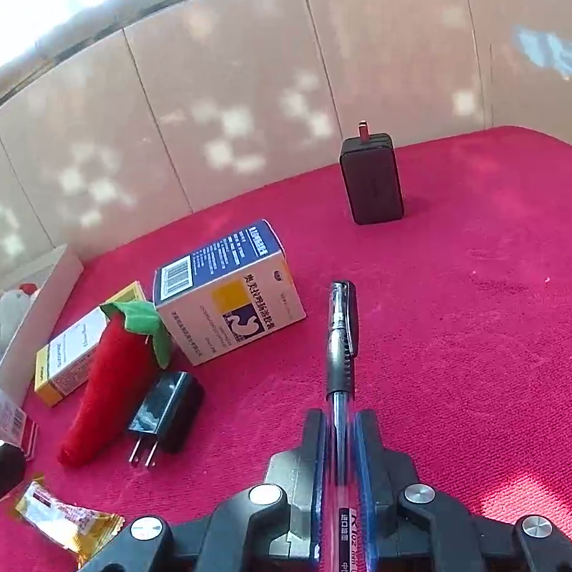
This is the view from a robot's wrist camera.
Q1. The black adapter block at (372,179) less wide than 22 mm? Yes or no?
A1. No.

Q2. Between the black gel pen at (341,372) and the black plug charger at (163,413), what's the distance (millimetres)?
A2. Approx. 106 mm.

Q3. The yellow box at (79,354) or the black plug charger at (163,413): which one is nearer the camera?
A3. The black plug charger.

